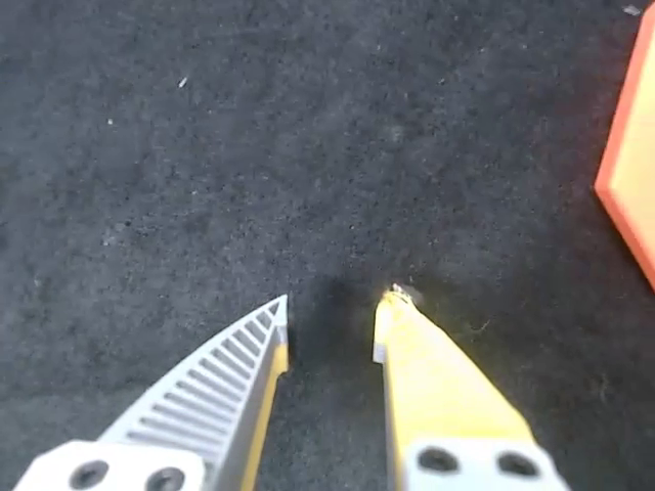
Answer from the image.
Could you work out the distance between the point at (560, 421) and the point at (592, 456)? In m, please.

~0.014 metres

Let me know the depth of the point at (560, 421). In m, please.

~0.131 metres

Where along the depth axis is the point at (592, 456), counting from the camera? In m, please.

~0.130 metres

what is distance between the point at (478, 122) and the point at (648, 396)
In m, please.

~0.089 metres

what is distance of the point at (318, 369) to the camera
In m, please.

~0.135 metres

